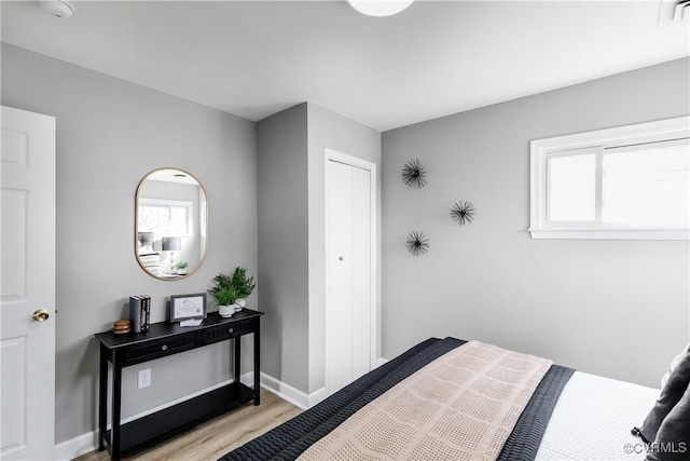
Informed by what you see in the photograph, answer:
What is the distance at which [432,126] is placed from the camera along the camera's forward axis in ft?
10.3

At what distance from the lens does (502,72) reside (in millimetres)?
2236

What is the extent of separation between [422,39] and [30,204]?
2383 mm

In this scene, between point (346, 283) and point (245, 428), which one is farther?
point (346, 283)

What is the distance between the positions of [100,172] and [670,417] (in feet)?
10.1

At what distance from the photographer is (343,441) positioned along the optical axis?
1195mm

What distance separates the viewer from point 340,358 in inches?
118

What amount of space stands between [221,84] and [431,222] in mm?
2138

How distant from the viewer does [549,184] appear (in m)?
2.58

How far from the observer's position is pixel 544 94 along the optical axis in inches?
99.8

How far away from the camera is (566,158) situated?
2521 millimetres

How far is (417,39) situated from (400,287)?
7.42 ft

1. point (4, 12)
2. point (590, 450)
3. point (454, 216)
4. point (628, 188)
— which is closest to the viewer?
point (590, 450)

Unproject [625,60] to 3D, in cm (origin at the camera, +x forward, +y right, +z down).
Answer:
(209, 179, -108)

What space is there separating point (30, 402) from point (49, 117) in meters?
1.60

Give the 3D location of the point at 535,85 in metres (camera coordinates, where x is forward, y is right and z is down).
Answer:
(2.43, 1.41, -1.07)

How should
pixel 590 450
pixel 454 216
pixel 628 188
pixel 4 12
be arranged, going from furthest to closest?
pixel 454 216, pixel 628 188, pixel 4 12, pixel 590 450

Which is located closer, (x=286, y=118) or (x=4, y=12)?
(x=4, y=12)

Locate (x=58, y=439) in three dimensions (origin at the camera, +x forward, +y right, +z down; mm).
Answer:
(2025, -1774, 1296)

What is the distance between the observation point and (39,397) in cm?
183

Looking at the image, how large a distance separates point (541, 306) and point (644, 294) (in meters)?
0.61

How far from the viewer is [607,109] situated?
229 cm

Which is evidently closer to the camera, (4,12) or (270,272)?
(4,12)
